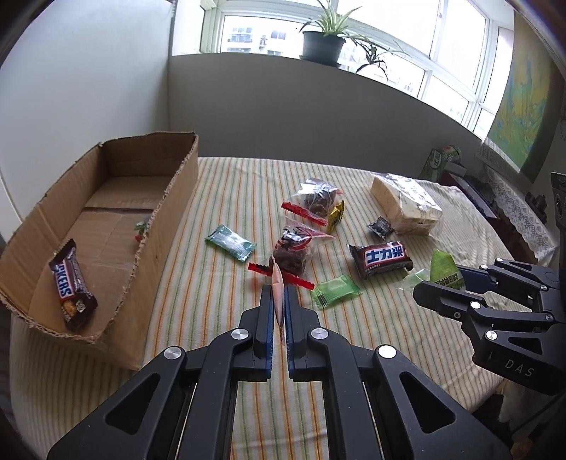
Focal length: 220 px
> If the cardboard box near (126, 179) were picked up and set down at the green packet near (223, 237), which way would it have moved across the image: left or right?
right
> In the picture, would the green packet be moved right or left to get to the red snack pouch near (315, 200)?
right
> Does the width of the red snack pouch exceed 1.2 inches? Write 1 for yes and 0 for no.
1
